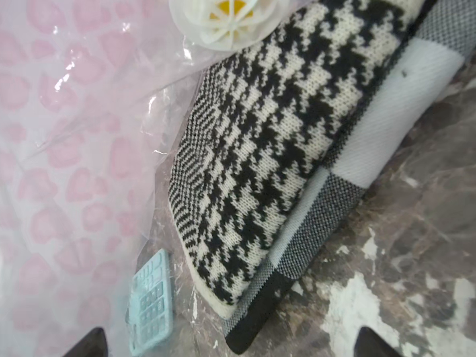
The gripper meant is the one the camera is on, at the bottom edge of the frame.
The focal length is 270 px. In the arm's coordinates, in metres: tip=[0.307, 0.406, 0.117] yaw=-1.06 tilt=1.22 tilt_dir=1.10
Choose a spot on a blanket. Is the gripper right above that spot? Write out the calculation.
Blanket: at (284, 136)
Spot straight below the gripper: (388, 338)
Gap right in the picture ≈ -0.005 m
Gap up in the picture ≈ 0.103 m
Picture right, in the arm's axes = (cos(yaw), sin(yaw)) = (cos(-1.06), sin(-1.06)) = (0.489, -0.872)
Picture up, in the arm's axes = (-sin(yaw), cos(yaw)) = (0.872, 0.489)
Move = gap right * picture right + gap up * picture up = -0.005 * (0.489, -0.872) + 0.103 * (0.872, 0.489) = (0.087, 0.055) m
Target = tip + move = (0.307, 0.406) + (0.087, 0.055) = (0.394, 0.461) m
Distance to move = sqrt(0.087^2 + 0.055^2) = 0.103 m
Lined up (within 0.02 m)? 0.103 >= 0.02, so no
